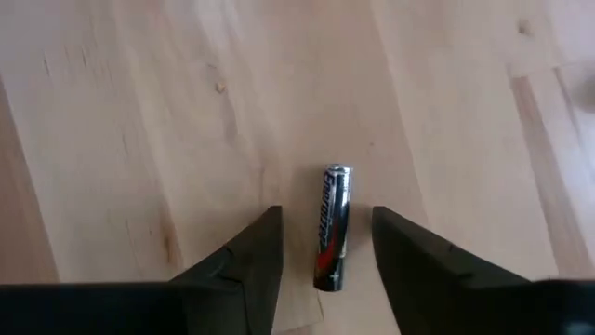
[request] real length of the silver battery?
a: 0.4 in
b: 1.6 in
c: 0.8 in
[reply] b
